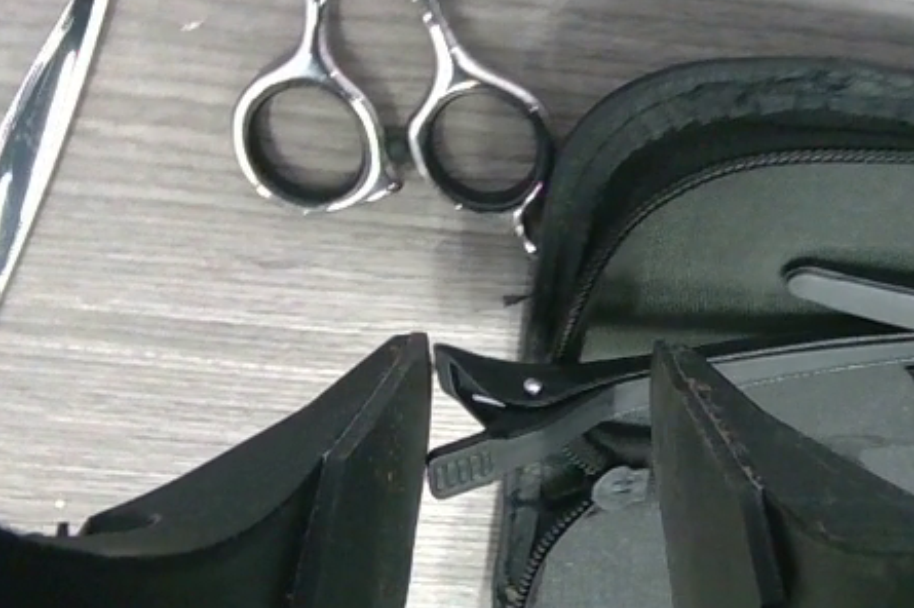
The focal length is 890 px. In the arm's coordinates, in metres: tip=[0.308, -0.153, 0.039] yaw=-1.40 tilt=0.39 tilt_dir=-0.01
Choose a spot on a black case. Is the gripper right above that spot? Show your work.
Black case: at (748, 165)
Spot straight below the gripper: (527, 292)
Error right in the picture ≈ 0.035 m
Error up in the picture ≈ 0.032 m
Picture right, in the arm's axes = (cos(yaw), sin(yaw)) = (cos(-1.40), sin(-1.40)) = (0.170, -0.985)
Picture up, in the arm's axes = (-sin(yaw), cos(yaw)) = (0.985, 0.170)
Move = error right * picture right + error up * picture up = 0.035 * (0.170, -0.985) + 0.032 * (0.985, 0.170) = (0.037, -0.029) m
New position = tip + move = (0.308, -0.153) + (0.037, -0.029) = (0.345, -0.182) m
Length of the move = sqrt(0.037^2 + (-0.029)^2) = 0.047 m
Lined up (within 0.02 m)? 0.047 >= 0.02, so no
